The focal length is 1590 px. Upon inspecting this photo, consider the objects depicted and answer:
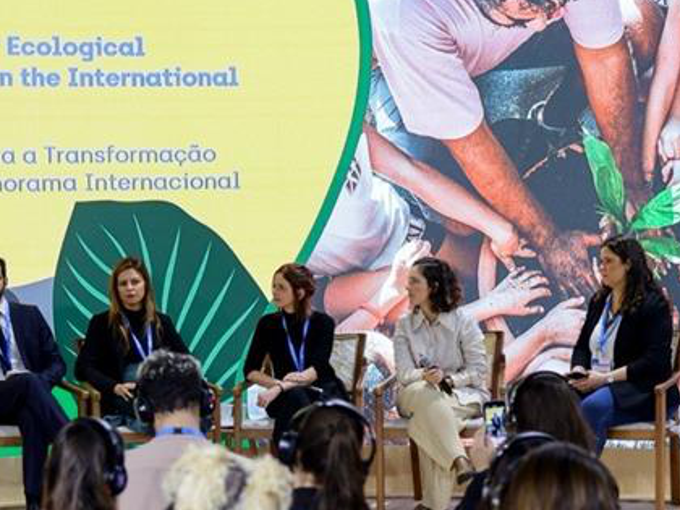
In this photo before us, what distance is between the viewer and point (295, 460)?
11.0 ft

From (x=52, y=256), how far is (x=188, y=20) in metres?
1.39

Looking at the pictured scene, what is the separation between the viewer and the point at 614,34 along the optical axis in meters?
8.00

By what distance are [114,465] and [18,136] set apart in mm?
5038

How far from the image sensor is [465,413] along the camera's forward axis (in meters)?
7.10

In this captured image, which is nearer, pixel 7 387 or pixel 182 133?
pixel 7 387

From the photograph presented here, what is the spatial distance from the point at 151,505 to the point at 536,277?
13.9ft

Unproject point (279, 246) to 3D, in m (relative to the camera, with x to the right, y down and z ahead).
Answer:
(-0.31, -0.04, 8.14)

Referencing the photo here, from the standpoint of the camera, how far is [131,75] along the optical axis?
8.07 meters

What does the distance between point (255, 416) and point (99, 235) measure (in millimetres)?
1204

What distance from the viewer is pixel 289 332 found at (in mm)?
7100

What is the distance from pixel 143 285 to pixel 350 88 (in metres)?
1.77

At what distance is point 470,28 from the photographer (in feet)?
26.5

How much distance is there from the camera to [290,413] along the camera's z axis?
693cm

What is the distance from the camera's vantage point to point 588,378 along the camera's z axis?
264 inches

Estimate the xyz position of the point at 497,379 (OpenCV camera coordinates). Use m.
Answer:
(0.75, 0.59, 7.55)

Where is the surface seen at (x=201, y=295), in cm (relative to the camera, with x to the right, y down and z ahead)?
(-70, 21, 806)

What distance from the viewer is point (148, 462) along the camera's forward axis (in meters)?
4.15

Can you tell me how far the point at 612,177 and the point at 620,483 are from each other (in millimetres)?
1529
